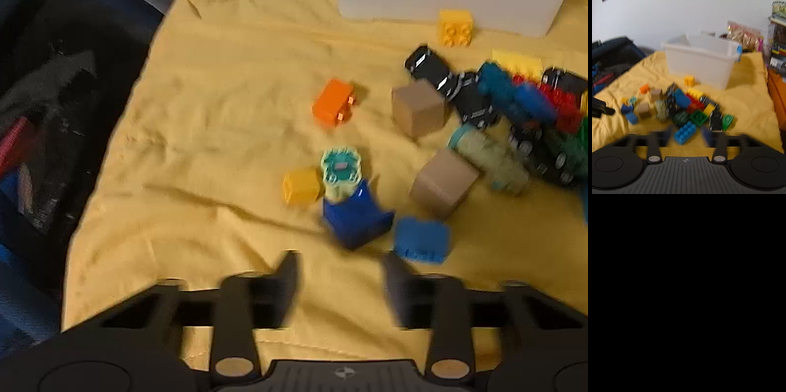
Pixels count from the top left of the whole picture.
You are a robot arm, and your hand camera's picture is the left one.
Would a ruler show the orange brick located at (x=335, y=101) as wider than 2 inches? no
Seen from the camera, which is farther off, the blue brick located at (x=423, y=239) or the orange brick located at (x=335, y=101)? orange brick
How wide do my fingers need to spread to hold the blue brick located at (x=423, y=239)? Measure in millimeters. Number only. 35
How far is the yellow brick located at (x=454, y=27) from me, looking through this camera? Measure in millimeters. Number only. 321
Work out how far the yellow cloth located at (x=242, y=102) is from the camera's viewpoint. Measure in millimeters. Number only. 292
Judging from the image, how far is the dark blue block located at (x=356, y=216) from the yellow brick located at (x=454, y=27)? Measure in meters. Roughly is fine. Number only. 0.22
